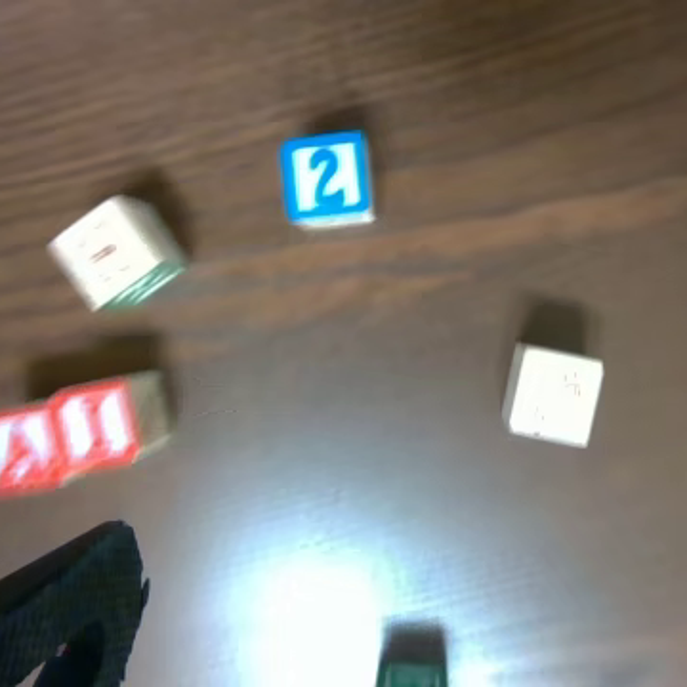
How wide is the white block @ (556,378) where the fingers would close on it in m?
0.033 metres.
